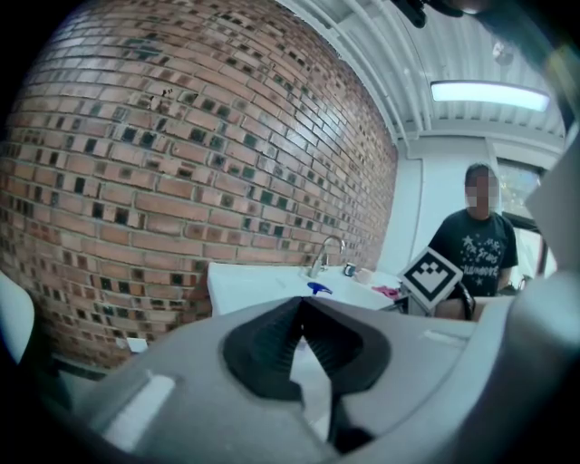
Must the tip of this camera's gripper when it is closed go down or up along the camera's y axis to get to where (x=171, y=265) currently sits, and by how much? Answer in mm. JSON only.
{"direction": "down", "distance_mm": 62}

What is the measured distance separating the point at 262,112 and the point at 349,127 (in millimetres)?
625

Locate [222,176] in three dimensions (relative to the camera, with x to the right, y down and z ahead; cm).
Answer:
(-23.7, -18.2, 41.1)

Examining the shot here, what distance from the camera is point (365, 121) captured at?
0.852 m

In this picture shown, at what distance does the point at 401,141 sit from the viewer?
143.2 centimetres

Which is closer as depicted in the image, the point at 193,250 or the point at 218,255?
the point at 193,250

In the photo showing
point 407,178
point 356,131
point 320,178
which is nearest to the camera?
point 320,178

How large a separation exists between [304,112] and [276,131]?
0.667 ft

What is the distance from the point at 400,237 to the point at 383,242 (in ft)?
0.672

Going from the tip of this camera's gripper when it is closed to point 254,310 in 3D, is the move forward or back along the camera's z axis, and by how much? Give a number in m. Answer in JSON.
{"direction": "back", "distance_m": 0.027}

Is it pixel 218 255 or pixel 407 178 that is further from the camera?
pixel 407 178

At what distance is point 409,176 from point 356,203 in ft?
3.925

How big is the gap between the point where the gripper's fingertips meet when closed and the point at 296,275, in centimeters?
57.9

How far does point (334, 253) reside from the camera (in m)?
0.886

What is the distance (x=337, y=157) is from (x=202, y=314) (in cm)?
103.4

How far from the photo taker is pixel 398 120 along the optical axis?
1016 millimetres

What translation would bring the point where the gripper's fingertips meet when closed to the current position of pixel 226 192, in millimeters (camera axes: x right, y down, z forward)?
(-238, -183, 322)

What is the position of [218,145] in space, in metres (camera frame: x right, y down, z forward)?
(-0.246, -0.282, 0.378)

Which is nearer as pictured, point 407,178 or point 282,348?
point 282,348

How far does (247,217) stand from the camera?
0.497 metres

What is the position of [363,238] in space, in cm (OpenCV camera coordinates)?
(61.9, 7.5, 111.9)

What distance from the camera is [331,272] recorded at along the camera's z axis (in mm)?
851

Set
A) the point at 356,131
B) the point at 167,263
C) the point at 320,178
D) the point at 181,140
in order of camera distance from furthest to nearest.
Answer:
the point at 356,131
the point at 320,178
the point at 167,263
the point at 181,140

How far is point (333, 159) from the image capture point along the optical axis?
70.9 cm

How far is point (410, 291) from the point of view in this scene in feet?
0.430

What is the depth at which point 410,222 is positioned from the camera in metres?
1.319

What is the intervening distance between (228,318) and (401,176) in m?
2.118
